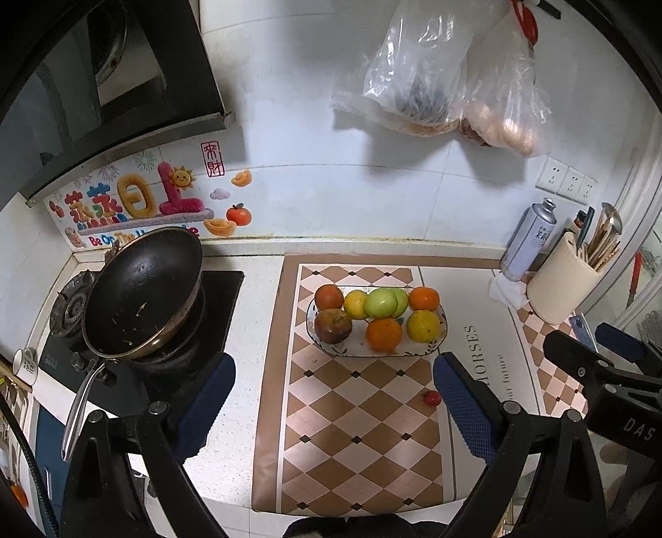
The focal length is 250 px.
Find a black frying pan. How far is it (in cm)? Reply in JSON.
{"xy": [143, 294], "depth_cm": 45.2}
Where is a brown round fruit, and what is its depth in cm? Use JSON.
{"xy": [332, 322], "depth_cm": 42.6}
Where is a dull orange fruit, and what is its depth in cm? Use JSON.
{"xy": [382, 333], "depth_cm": 42.4}
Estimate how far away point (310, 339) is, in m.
0.476
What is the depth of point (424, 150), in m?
0.420
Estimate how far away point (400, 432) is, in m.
0.358
